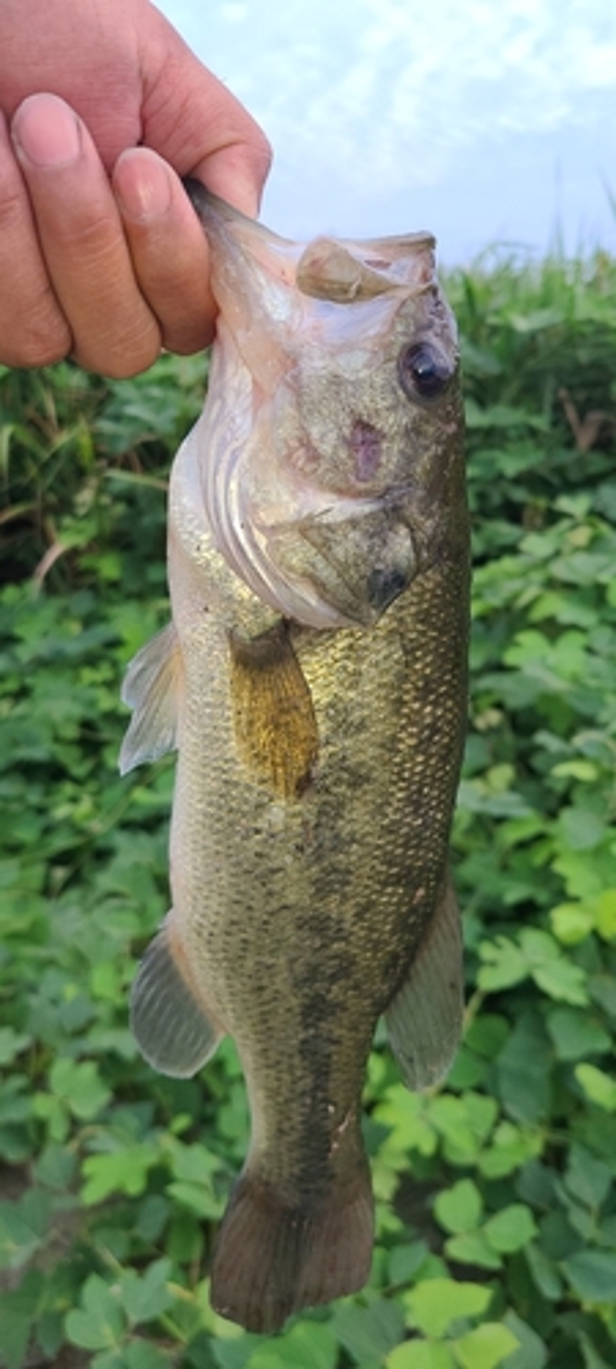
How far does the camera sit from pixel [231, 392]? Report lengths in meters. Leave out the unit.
0.97

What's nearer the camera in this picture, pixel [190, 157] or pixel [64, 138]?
pixel [64, 138]

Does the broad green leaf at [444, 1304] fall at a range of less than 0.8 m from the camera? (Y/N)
N.

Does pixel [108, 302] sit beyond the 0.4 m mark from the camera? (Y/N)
Y.

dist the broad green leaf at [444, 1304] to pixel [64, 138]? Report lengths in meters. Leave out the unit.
0.76

